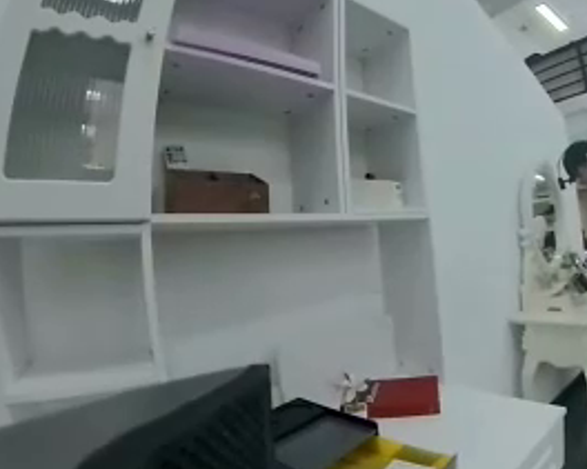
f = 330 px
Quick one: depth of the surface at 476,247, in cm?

About 127.8 cm

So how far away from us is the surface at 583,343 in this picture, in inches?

About 39.7 in

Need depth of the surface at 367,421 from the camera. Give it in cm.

About 64.1 cm

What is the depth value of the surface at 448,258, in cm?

About 119.0 cm

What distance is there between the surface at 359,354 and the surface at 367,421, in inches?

About 14.9 in

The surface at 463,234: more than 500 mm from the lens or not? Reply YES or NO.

YES

